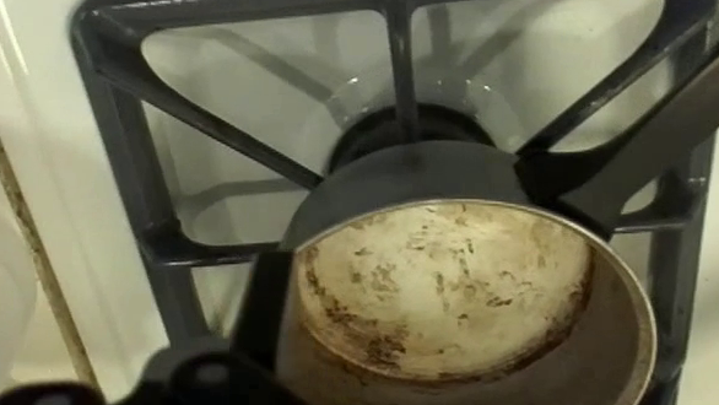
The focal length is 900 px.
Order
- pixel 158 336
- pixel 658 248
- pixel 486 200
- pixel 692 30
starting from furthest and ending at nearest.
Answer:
pixel 158 336, pixel 658 248, pixel 692 30, pixel 486 200

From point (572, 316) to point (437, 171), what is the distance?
0.407 ft

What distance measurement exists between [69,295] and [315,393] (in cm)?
13.5

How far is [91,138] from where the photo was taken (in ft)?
1.276

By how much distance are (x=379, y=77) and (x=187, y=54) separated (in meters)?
0.085

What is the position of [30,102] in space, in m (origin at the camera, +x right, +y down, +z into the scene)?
(-0.137, -0.042, 0.376)

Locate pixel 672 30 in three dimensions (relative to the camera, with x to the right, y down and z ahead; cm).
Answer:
(11.8, -6.5, 33.5)

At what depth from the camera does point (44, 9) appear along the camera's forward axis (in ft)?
1.147

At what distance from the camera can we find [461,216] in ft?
1.231

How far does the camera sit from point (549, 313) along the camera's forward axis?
0.409 m

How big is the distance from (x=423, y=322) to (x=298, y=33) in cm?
14.1

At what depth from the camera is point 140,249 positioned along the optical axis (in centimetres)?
42.3

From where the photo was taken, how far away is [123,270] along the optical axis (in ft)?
1.426

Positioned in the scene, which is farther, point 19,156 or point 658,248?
point 658,248

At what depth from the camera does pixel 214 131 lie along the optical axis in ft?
1.164

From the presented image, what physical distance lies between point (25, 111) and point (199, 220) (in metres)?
0.096

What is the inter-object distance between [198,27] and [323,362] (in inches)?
6.34

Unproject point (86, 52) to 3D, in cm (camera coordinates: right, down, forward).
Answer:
(-10.6, -5.9, 35.1)

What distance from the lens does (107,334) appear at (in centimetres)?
46.0

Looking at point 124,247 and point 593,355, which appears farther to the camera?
point 124,247

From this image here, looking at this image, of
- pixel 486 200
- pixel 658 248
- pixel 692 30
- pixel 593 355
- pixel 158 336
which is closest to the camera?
pixel 486 200

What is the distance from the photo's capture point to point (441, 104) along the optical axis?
0.407 m

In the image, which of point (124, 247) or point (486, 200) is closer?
point (486, 200)
